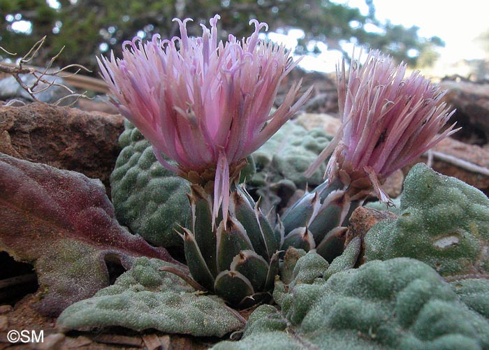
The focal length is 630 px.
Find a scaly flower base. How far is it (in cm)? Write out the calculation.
Pixel: (232, 249)
Edges: (200, 186), (256, 302)
Apparent size = sqrt((256 - 200)^2 + (302 - 186)^2) = 129 px
Actual size: about 2.2 cm
Depth = focal length * actual size / apparent size = 630 * 2.2 / 129 = 10.7 cm
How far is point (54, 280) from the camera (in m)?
0.101
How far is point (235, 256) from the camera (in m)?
0.105
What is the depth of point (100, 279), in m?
0.106
